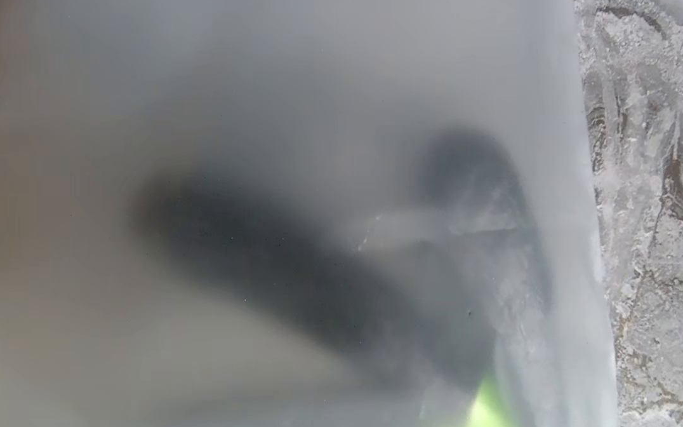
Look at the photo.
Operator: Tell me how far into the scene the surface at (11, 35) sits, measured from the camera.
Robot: 7.2 inches
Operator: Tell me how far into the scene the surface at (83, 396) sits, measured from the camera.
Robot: 6.8 inches
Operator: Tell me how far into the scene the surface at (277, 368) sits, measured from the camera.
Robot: 7.0 inches
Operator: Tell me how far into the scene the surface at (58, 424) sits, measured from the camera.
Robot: 6.7 inches
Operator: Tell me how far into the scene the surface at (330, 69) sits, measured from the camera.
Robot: 7.5 inches
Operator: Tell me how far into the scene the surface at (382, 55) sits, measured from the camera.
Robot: 7.5 inches
